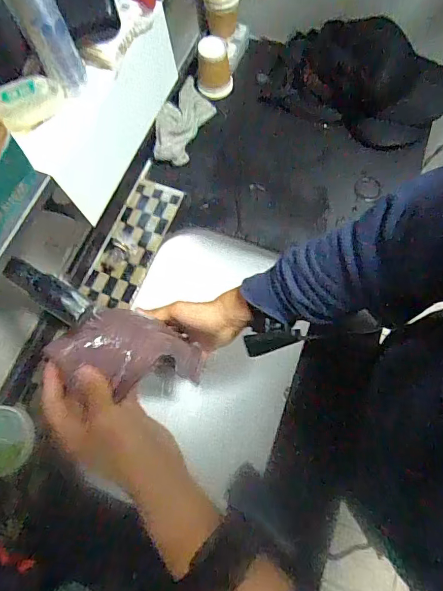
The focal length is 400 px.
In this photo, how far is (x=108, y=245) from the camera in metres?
0.70

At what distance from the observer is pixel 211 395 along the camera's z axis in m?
0.70

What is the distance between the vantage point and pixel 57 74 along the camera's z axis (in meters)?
0.34

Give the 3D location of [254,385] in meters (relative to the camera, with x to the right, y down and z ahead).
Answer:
(0.058, 0.147, 0.699)

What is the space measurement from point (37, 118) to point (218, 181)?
0.45 metres

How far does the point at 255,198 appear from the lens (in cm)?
73.4

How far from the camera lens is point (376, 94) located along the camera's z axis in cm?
75.0

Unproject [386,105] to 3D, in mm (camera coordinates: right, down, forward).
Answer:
(332, -381, 756)

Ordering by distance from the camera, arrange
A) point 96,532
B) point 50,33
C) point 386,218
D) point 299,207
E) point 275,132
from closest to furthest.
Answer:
point 50,33
point 386,218
point 96,532
point 299,207
point 275,132

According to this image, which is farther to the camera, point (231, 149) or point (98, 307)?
point (231, 149)

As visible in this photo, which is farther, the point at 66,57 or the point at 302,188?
the point at 302,188

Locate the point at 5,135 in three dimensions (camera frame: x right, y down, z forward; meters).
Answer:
(-0.159, -0.119, 0.285)

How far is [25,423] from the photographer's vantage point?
1.788 feet

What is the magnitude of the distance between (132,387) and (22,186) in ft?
0.71

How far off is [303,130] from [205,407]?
56.8cm

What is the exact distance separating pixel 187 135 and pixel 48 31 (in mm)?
456

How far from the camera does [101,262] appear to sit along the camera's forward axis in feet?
2.29

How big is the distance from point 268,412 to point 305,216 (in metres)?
0.35

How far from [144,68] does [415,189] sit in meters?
0.34

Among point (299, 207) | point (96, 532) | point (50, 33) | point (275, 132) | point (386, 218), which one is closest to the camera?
point (50, 33)

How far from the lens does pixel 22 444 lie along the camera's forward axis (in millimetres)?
546

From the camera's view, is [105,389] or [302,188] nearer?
[105,389]

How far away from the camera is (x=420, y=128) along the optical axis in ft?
2.46
